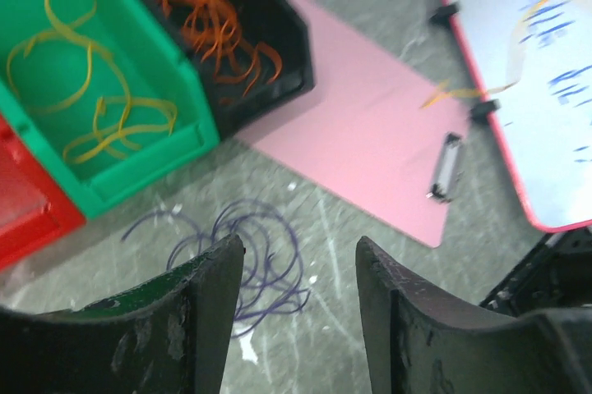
The pink sheet at pixel column 353, row 135 is at a depth of 40.6 centimetres.
The black bin at pixel column 274, row 26 lies ahead of the gripper tips, along the gripper axis, by 26.8 centimetres.
With the gripper as reference, the black bin at pixel column 274, row 26 sits to the left.
